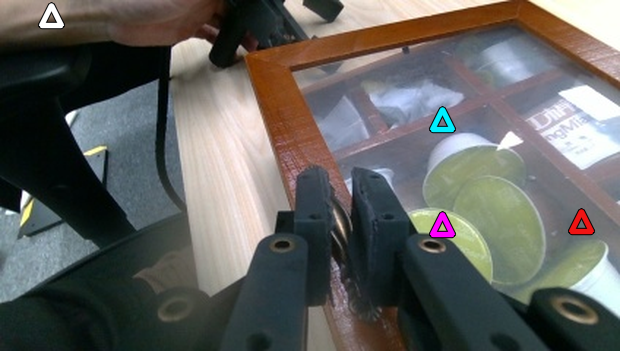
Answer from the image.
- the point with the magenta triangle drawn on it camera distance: 142mm
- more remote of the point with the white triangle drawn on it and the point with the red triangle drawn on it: the point with the white triangle drawn on it
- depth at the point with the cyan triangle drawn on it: 184mm
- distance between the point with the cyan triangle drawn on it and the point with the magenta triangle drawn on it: 71mm
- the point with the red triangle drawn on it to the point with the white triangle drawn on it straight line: 376mm
